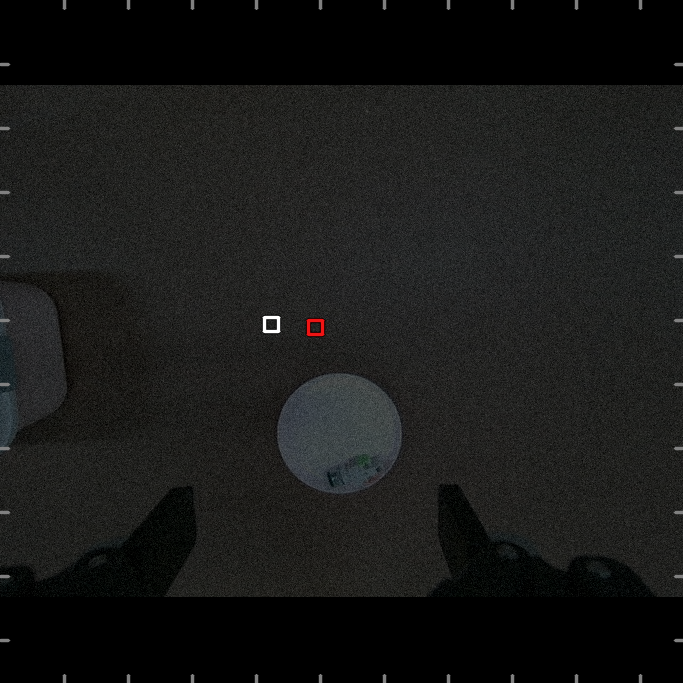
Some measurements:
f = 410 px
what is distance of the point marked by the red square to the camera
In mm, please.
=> 608
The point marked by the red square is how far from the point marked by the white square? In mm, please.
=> 64
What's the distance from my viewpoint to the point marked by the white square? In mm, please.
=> 608
